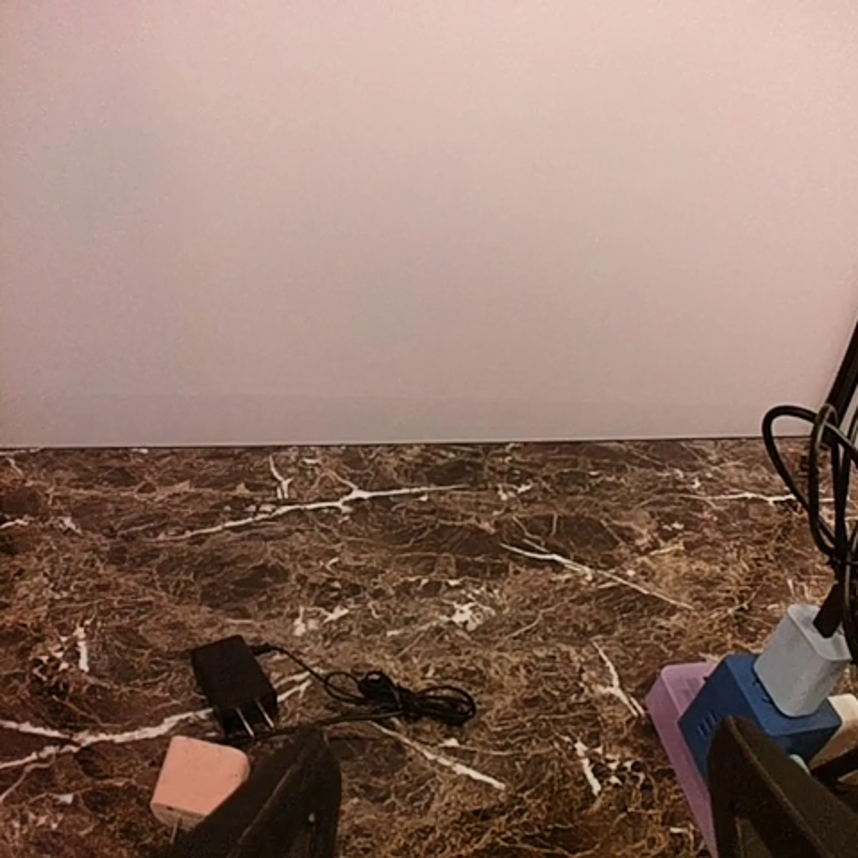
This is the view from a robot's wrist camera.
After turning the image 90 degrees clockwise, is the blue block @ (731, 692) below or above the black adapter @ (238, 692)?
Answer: below
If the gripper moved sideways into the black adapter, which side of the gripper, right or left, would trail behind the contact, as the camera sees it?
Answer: right
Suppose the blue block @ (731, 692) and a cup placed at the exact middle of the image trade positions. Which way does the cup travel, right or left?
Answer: right
